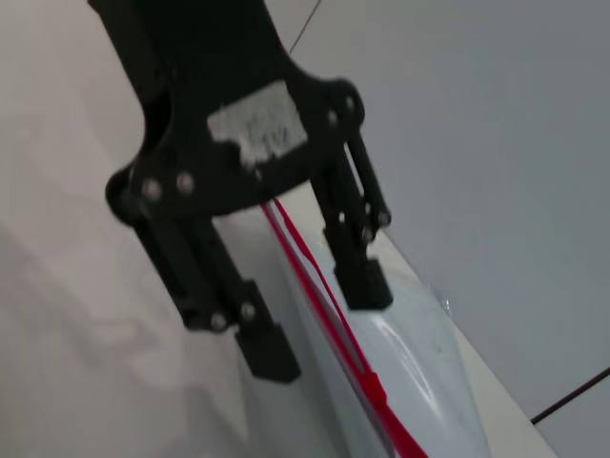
Relative to the camera, the surface at <498, 300> sits at a depth of 434 mm.
In this photo, of the surface at <87, 306> and the surface at <527, 70>, the more distant one is the surface at <527, 70>.
The surface at <80, 91> has a depth from the camera of 401 mm.
The estimated depth of the surface at <399, 386> from the camera is 371 mm.
Relative to the camera, the surface at <488, 118> sits at a depth of 429 mm.
